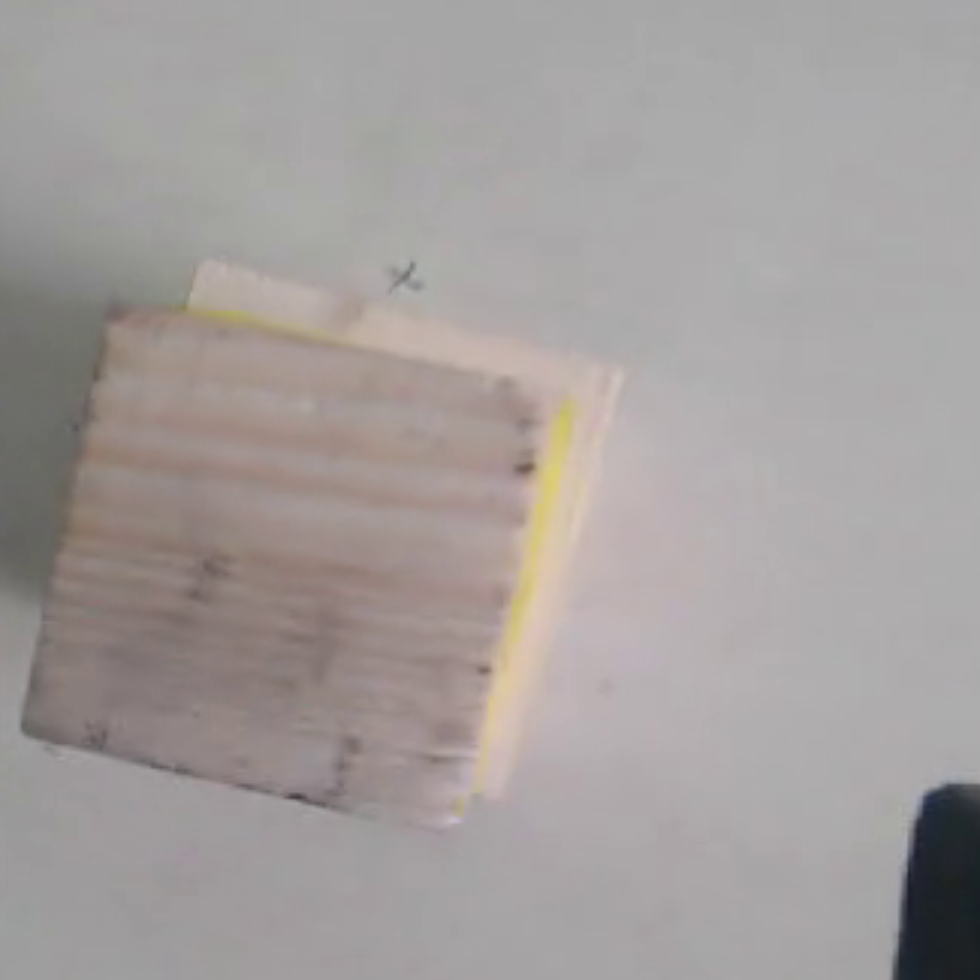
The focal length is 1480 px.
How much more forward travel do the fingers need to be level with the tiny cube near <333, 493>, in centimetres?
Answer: About 5.0 centimetres.
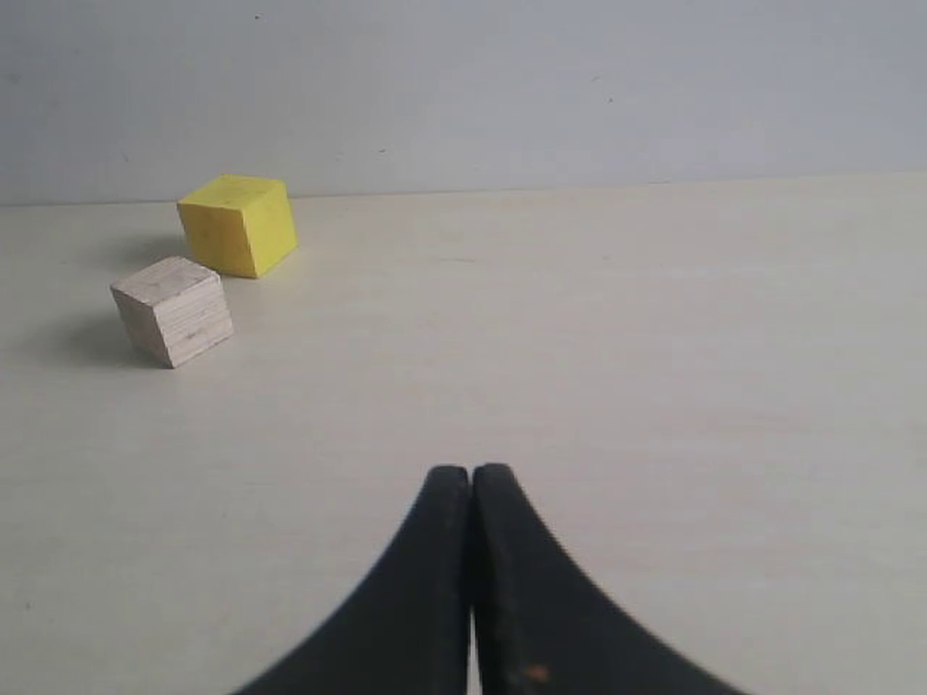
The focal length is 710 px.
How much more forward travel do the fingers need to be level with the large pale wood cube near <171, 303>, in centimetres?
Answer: About 33.2 centimetres.
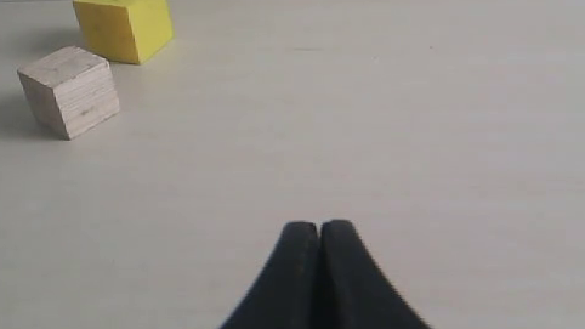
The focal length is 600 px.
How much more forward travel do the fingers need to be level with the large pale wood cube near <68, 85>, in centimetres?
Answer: About 33.2 centimetres.
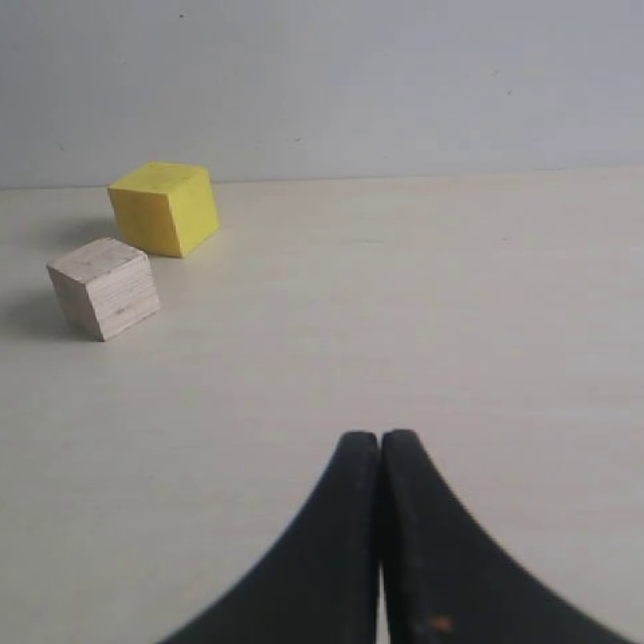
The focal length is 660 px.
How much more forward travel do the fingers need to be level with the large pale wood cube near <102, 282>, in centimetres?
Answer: About 33.2 centimetres.
